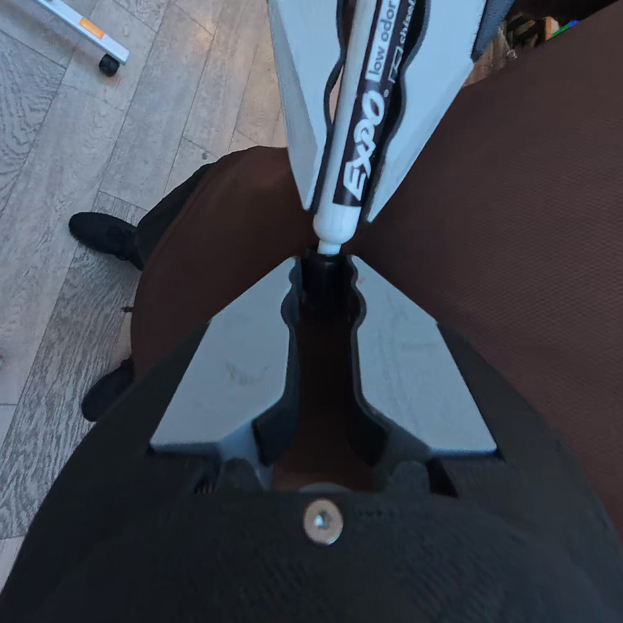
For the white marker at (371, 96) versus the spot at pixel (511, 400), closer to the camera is the spot at pixel (511, 400).
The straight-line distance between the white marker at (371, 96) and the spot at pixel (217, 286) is 18.0 cm.
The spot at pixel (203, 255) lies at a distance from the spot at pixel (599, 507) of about 27.4 cm.
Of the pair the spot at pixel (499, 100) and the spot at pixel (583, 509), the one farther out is the spot at pixel (499, 100).
